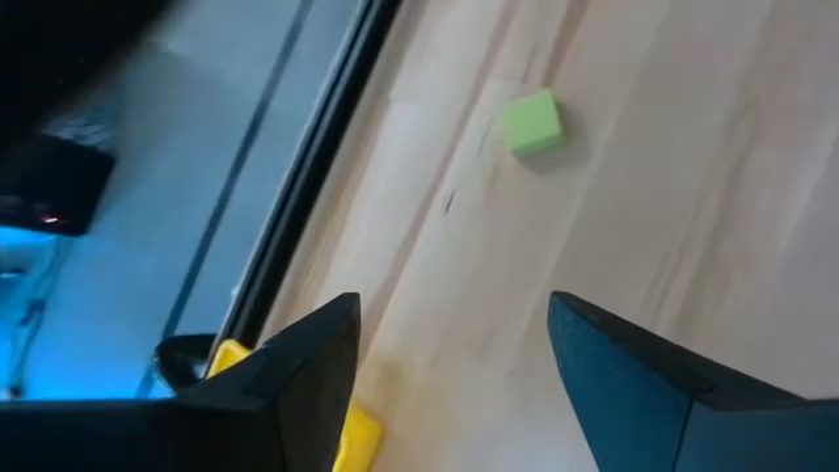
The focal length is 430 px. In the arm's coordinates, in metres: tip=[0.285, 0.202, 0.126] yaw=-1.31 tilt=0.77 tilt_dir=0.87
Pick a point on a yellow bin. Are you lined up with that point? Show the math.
Yellow bin: at (362, 428)
Spot straight below the gripper: (570, 334)
Error right in the picture ≈ -0.113 m
Error up in the picture ≈ -0.051 m
Picture right, in the arm's axes = (cos(yaw), sin(yaw)) = (cos(-1.31), sin(-1.31)) = (0.258, -0.966)
Picture up, in the arm's axes = (-sin(yaw), cos(yaw)) = (0.966, 0.258)
Move = error right · picture right + error up · picture up = -0.113 · (0.258, -0.966) + (-0.051) · (0.966, 0.258) = (-0.078, 0.096) m
Goal = tip + move = (0.285, 0.202) + (-0.078, 0.096) = (0.207, 0.298) m
Distance to move = √((-0.078)² + 0.096²) = 0.124 m
Lined up (within 0.02 m)? 0.124 ≥ 0.02, so no
